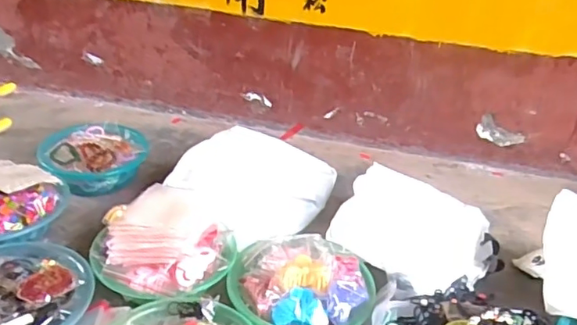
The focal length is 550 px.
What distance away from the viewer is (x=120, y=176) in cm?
117.3

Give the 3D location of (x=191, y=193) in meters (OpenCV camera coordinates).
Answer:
(-0.181, 0.057, 1.020)

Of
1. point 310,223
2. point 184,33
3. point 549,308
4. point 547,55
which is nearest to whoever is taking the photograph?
point 549,308

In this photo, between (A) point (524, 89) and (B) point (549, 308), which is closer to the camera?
(B) point (549, 308)

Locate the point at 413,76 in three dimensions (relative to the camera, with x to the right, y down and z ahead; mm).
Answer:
(316, -217, 1388)

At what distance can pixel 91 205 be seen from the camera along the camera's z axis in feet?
3.72

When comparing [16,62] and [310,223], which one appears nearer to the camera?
[310,223]

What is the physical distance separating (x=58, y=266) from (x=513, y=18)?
1.11 metres

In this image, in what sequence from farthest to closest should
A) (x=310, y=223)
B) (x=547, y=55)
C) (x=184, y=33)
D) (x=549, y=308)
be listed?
(x=184, y=33)
(x=547, y=55)
(x=310, y=223)
(x=549, y=308)

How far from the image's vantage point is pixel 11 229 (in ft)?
3.13

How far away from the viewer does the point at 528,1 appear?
127.0cm

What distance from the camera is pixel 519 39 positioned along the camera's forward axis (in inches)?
51.24

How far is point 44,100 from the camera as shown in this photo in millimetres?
1562

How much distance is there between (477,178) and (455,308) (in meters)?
0.68

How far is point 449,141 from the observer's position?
4.837 feet

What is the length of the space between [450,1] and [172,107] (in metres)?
0.78

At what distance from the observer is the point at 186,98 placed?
4.977 feet

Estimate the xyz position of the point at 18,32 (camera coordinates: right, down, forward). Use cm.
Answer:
(-74.0, -35.7, 150.3)

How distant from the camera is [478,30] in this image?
1309mm

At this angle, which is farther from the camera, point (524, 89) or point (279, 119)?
point (279, 119)

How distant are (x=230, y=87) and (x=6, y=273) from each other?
2.603 ft

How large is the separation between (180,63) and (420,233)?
0.80 metres

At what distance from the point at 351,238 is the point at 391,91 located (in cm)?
52.4
